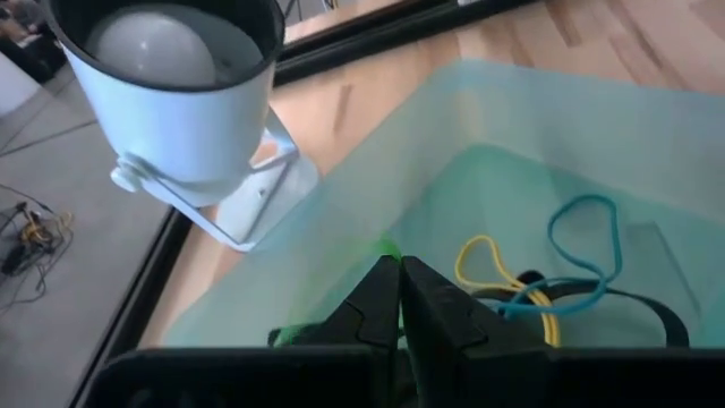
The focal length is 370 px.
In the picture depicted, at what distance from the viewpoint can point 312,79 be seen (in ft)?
1.465

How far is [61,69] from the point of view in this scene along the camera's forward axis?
4.334 meters

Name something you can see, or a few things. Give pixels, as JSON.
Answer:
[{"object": "small green band", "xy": [384, 248]}]

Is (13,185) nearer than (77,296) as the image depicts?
No

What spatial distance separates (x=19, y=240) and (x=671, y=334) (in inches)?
121.99

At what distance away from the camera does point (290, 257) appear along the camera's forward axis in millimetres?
279

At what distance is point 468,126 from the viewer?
292mm

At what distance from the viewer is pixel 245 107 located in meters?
0.200

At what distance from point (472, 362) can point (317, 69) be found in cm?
44.8

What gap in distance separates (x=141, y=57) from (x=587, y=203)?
0.260m

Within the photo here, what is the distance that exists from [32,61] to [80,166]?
2251 mm

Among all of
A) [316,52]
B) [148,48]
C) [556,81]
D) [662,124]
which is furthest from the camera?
[316,52]

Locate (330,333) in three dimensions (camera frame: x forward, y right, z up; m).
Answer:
(0.062, -0.006, -0.021)

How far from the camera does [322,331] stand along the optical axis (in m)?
0.063

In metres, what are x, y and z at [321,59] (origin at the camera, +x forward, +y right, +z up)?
(0.442, -0.054, 0.179)

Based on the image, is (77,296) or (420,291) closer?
(420,291)

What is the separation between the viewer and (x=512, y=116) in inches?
11.13

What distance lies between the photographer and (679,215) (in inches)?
7.59
